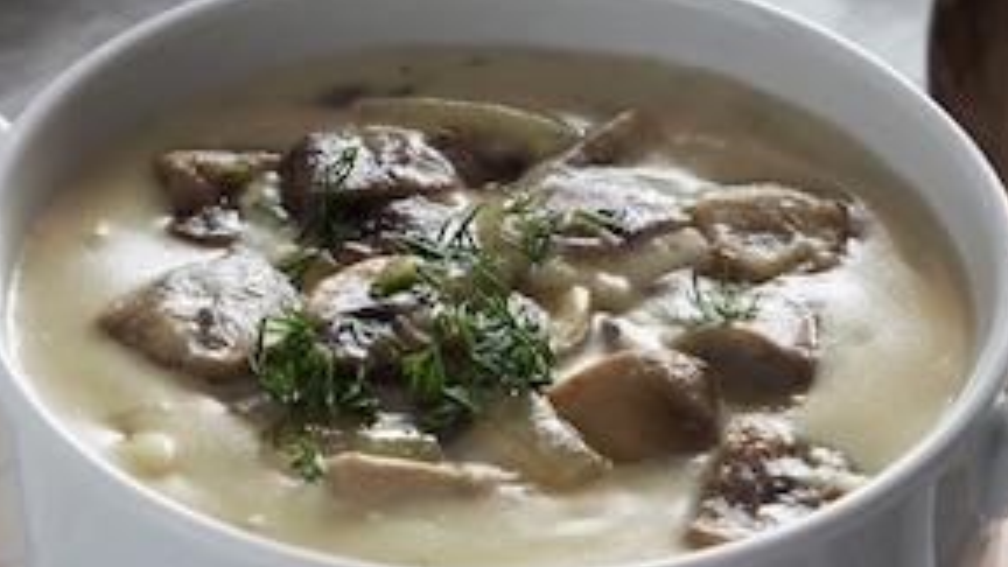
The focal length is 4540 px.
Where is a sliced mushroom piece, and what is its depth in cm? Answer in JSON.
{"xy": [204, 313], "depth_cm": 54.4}
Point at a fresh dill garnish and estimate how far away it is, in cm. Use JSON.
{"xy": [428, 369], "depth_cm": 53.1}
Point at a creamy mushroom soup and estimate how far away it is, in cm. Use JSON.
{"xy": [491, 309], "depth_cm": 54.5}
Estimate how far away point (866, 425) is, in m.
0.534
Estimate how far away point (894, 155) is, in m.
0.576
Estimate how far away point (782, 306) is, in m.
0.548
